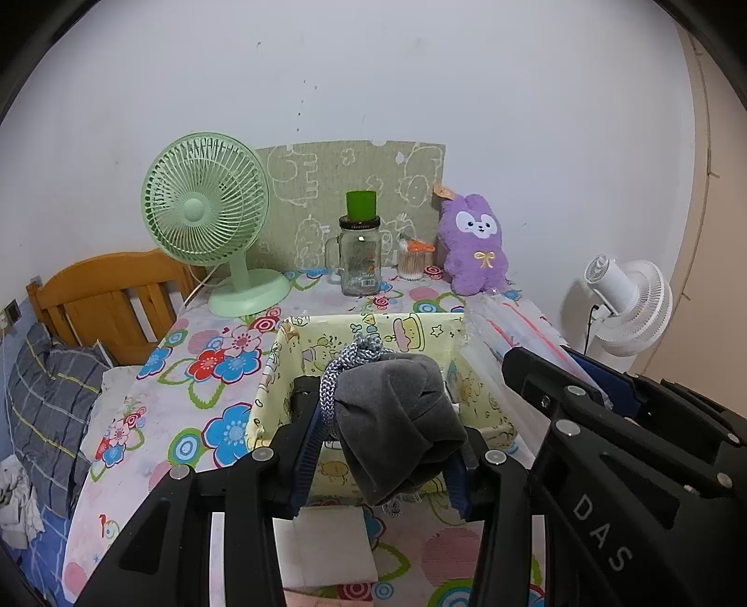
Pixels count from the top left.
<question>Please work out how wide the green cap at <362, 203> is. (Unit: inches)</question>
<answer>approx. 1.9 in</answer>
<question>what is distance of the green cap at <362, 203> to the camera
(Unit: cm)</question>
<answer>approx. 44.5 cm</answer>
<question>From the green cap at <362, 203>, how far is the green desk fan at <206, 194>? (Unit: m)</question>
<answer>approx. 0.249 m</answer>
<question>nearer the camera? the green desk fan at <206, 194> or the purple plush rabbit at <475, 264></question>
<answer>the green desk fan</answer>
